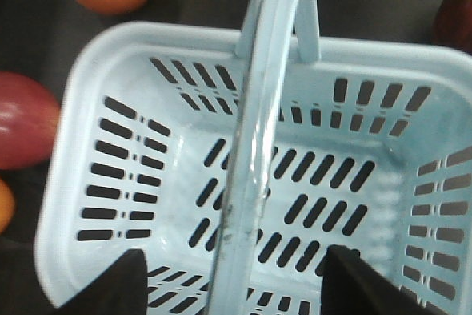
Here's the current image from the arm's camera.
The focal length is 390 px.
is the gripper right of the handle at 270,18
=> No
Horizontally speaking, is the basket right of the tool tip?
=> Yes
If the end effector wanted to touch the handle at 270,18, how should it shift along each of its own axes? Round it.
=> 0.01 metres right; 0.07 metres up; 0.04 metres forward
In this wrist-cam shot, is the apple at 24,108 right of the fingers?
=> No
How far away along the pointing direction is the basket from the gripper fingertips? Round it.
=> 0.22 metres
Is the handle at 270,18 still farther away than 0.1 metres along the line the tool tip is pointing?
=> No
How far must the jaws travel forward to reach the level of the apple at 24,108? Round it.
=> 0.26 metres
